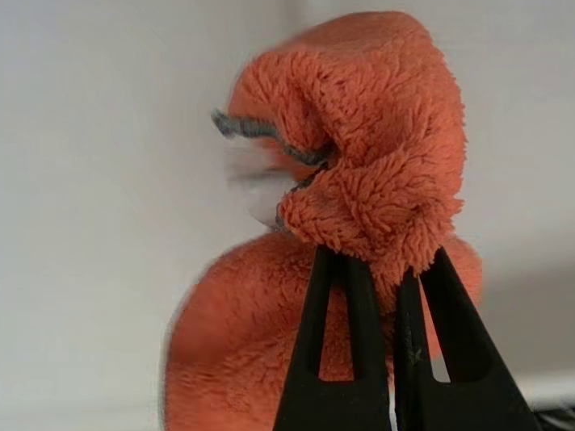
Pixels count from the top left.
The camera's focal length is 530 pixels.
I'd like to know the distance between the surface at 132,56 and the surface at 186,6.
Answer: About 1.7 inches.
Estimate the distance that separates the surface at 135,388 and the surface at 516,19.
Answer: About 14.6 inches.
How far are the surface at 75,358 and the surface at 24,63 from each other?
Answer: About 7.1 inches.
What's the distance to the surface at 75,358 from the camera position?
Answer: About 13.3 inches.
